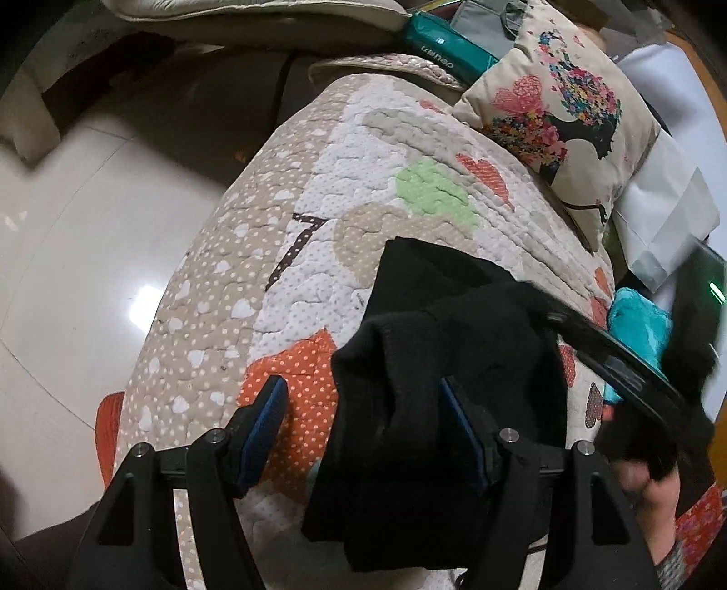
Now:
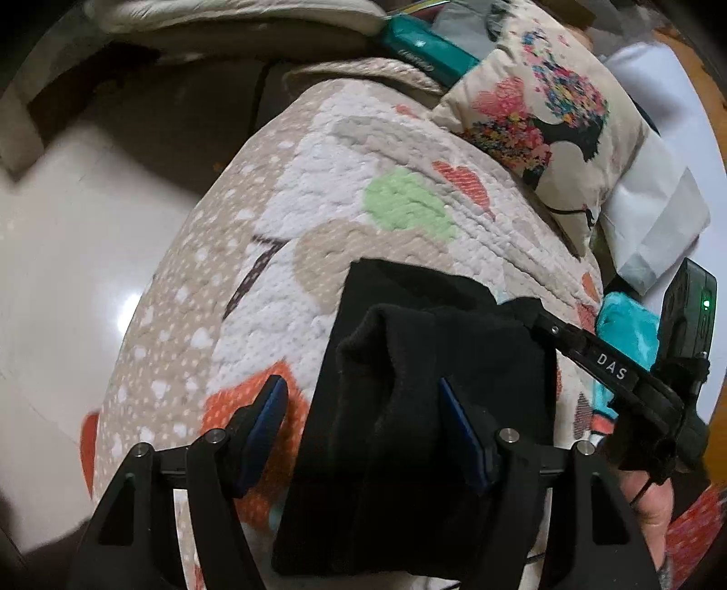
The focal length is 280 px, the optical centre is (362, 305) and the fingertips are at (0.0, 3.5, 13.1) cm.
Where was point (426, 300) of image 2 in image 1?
[455, 281]
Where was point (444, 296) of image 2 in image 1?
[471, 278]
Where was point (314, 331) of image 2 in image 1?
[354, 302]
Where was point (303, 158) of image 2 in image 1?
[336, 146]
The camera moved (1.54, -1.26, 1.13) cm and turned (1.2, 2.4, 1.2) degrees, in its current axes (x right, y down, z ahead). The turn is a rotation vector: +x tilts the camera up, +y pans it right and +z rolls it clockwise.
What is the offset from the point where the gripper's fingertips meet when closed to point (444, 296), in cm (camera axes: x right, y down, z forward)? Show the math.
In image 1: (471, 278)
Lens distortion: too large to triangulate
Depth: about 18.1 cm
Right of the camera: about 5.5 cm
Down from the camera: about -0.6 cm
Offset = (right, down, depth) - fingertips = (5.5, -0.6, 18.1) - (0.0, 3.5, 13.1) = (5.5, -4.1, 5.0) cm
Would the fingertips close on that exact spot? no
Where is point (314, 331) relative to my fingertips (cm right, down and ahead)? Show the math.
In image 1: (354, 302)
Lens distortion: small
Corrected for the turn = (354, 302) rotated by (-1.2, -2.4, -1.2) degrees = (342, 308)
Shift in x = 342 - 314 = 28 px
Pixels from centre = 342 - 362 = -20 px
Depth = (focal length * move right - pixels from centre * move ahead) / shift = (280 * 1.54 - (-20) * 1.13) / 28 = (431.2 - (-22.6)) / 28 = 453.8 / 28 = 16.2 cm
Right of the camera = (x - centre x) * depth / focal length = (314 - 362) * 16.2 / 280 = -2.8 cm
Down from the camera = (y - centre y) * depth / focal length = (331 - 305) * 16.2 / 280 = 1.5 cm
Offset = (right, down, depth) - fingertips = (-2.8, 1.5, 16.2) - (0.0, 3.5, 13.1) = (-2.8, -2.0, 3.1) cm
Would the fingertips close on that exact spot? no
